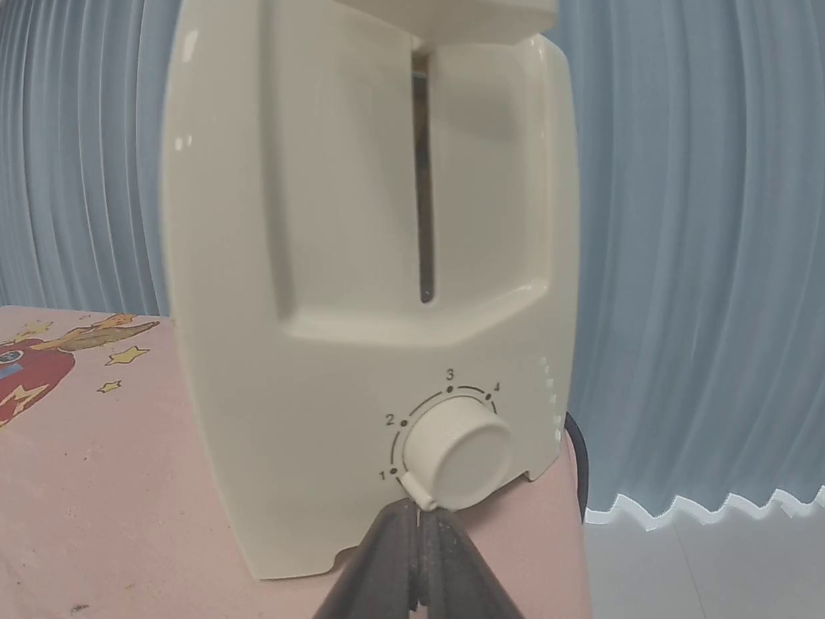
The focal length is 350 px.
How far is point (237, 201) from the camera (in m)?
0.061
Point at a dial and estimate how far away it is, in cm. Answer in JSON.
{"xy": [455, 452], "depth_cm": 8.4}
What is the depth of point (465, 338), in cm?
9.2
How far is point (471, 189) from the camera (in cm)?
8.7
